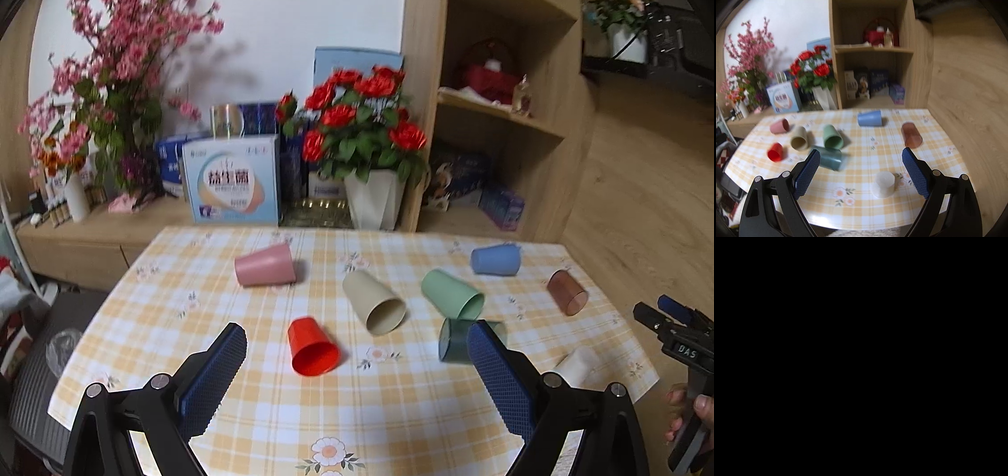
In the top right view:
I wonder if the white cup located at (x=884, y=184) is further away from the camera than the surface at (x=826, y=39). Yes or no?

no

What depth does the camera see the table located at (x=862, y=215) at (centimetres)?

The depth is 20.9 centimetres.

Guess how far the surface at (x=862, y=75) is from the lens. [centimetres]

Its depth is about 74.7 centimetres.

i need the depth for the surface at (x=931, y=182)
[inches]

Maybe 2.5 inches.

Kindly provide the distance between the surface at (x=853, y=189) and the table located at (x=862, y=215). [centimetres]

8.4 centimetres or so.

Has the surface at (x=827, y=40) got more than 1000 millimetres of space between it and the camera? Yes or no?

no

